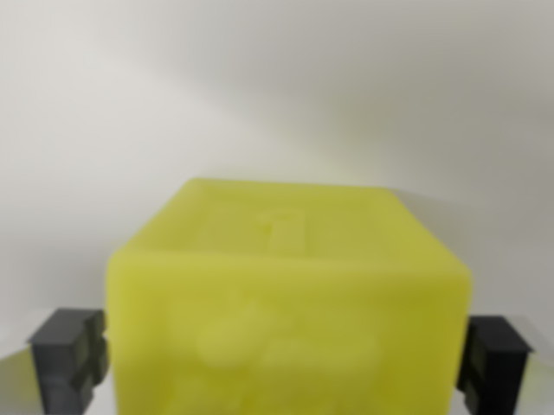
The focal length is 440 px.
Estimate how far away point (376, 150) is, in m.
0.11
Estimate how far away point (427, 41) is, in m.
0.10
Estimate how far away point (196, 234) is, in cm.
7.6
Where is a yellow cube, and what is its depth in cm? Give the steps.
Pixel: (264, 298)
Endpoints: (108, 296), (468, 296)
Apparent size = 468 − 108 = 360 px
Actual size ≈ 5.4 cm
Distance = focal length × actual size / apparent size = 440 × 5.4 / 360 = 6.6 cm
